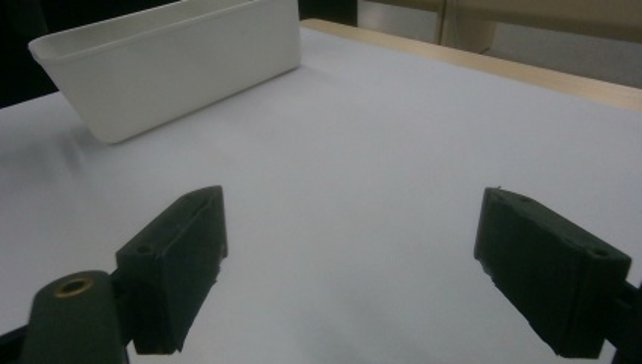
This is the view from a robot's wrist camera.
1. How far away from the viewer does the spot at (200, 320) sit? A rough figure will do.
19 cm.
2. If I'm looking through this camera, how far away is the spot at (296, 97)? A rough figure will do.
38 cm.
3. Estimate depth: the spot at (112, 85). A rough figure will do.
31 cm.
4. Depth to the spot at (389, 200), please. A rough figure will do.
25 cm.
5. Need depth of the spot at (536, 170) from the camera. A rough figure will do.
25 cm.
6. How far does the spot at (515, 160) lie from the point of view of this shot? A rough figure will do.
27 cm.
